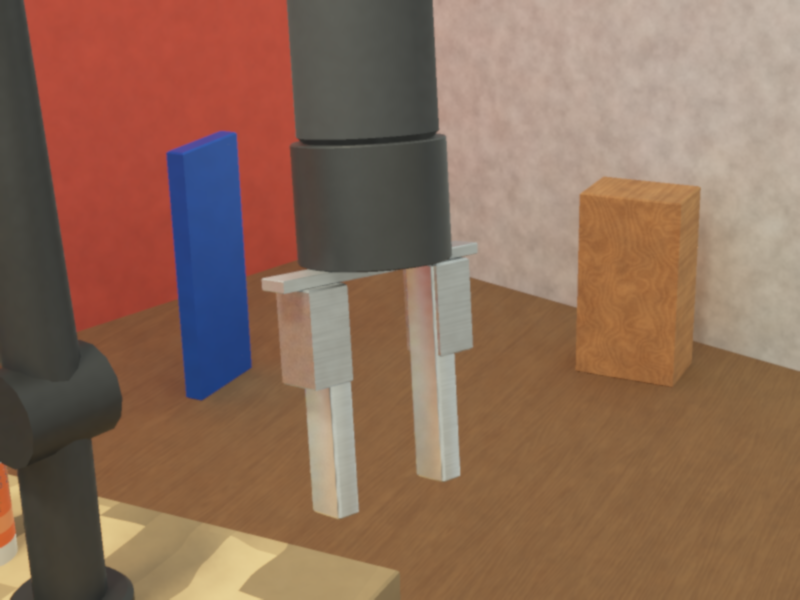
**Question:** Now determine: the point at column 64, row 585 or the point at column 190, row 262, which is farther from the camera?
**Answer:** the point at column 190, row 262

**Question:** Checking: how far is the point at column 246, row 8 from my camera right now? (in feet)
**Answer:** 13.5 feet

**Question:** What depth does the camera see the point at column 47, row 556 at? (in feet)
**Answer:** 3.0 feet

